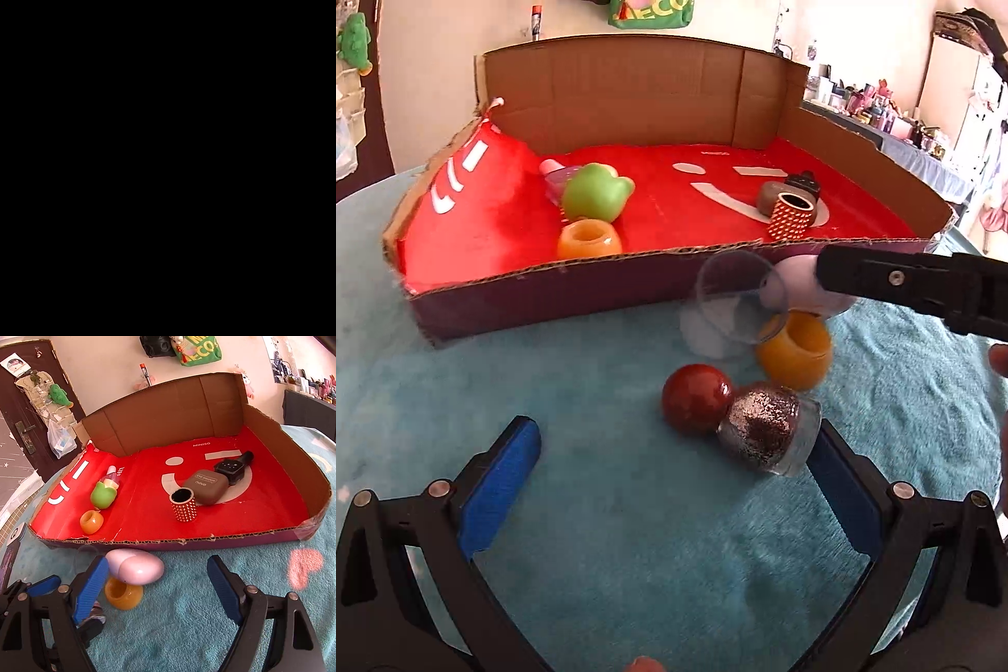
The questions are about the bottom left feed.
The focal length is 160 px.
Input: Does a 2 inches opening suffice to grasp the studded cylinder seen at (183,507) across its width? (Y/N)
Output: Y
Input: Distance from camera: which is greater, the green toy seen at (103,496) or the cardboard tray seen at (207,540)?
Output: the green toy
Input: What size is the studded cylinder seen at (183,507) along its longest edge? I need it in inches.
Output: approx. 1.4 inches
Input: Compute the depth of the studded cylinder seen at (183,507) in camera coordinates. I need it in inches.
Output: approx. 6.0 inches
Input: Compare the depth of the pale pink egg-shaped case seen at (135,568) and the brown case seen at (206,486); which is closer to the camera?
Output: the pale pink egg-shaped case
